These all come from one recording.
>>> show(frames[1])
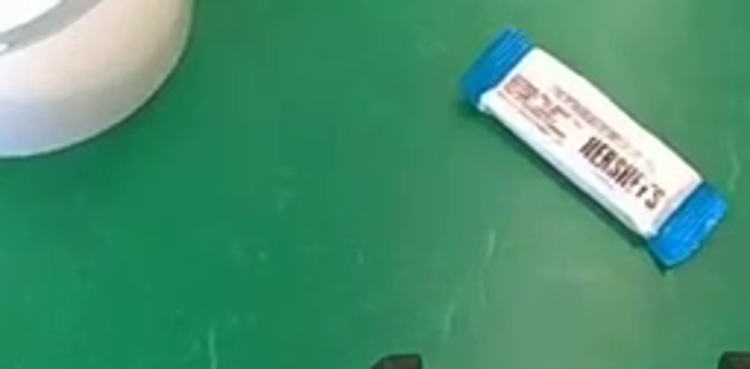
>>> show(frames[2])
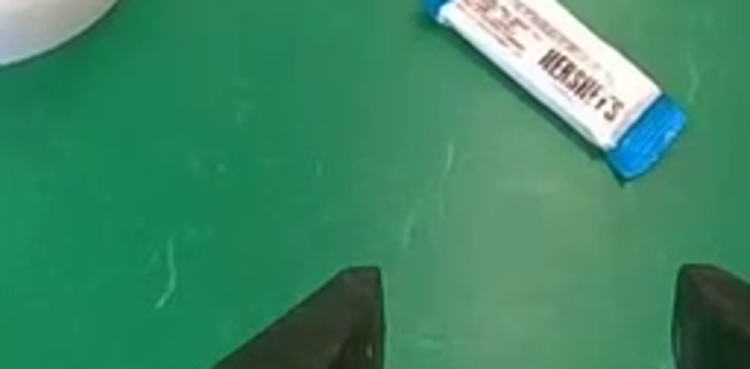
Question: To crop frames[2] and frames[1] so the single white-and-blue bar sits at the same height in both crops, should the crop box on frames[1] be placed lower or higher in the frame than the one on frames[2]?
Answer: Lower

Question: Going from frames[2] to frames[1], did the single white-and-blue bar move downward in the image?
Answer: Yes

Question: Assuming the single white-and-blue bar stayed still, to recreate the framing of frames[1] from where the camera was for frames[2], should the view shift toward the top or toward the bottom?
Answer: Toward the top

